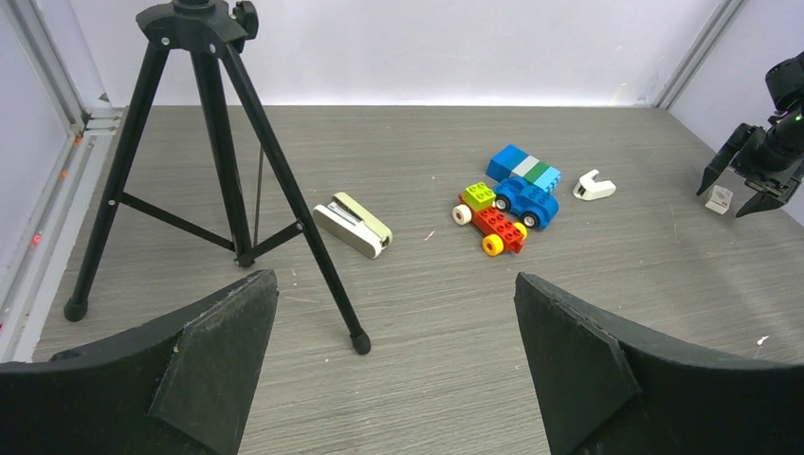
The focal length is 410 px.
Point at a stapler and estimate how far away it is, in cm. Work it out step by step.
Location: (341, 217)
Endpoints: (341, 240), (364, 209)
Size in the image = √((364 − 341)² + (240 − 209)²) = 39 px
Real size ≈ 5.0 cm
Distance from the camera = focal length × real size / size in the image = 410 × 5.0 / 39 = 52.6 cm
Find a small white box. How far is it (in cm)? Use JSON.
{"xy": [719, 199], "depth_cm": 70.7}
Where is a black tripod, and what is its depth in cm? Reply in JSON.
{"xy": [191, 26], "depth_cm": 26.5}
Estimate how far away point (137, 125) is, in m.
0.308
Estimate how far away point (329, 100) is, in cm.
76.3
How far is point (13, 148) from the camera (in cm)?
50.5
